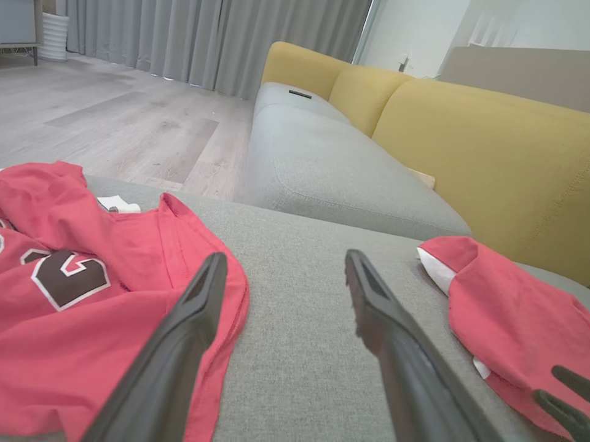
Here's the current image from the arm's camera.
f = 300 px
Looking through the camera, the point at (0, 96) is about 148.9 cm away.
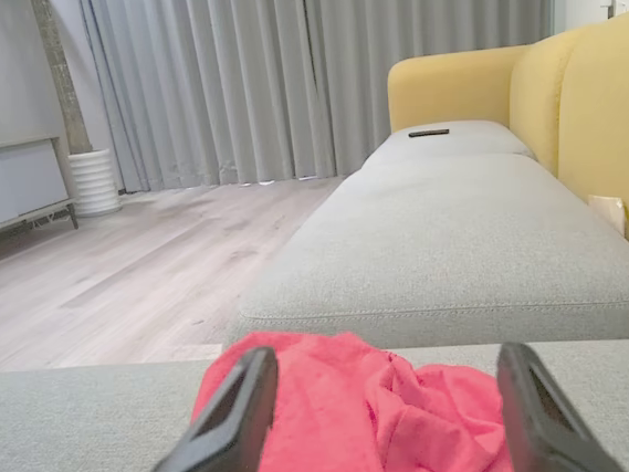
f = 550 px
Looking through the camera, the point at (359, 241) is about 81.4 cm away.
